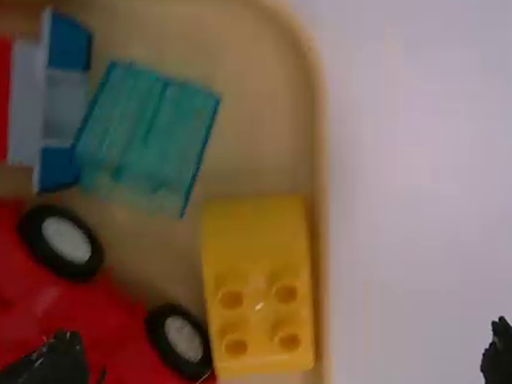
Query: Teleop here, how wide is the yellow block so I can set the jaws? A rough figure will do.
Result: About 3 centimetres.
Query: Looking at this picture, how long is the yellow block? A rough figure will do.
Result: About 6 centimetres.
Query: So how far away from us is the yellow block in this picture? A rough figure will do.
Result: About 14 centimetres.
